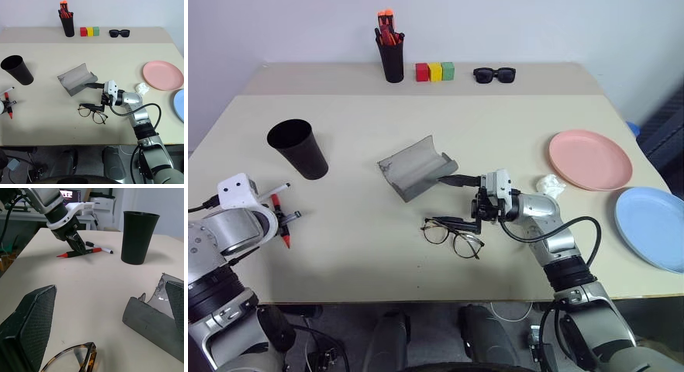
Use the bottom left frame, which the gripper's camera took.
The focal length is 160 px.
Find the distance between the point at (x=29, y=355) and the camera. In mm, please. 63
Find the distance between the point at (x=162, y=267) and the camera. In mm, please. 377
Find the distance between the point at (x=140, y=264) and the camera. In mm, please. 384
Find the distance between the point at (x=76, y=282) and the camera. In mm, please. 294
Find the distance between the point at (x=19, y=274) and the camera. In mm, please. 308
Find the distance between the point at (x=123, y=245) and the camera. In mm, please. 378
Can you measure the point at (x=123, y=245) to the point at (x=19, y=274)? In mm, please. 240
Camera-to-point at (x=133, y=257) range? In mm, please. 370
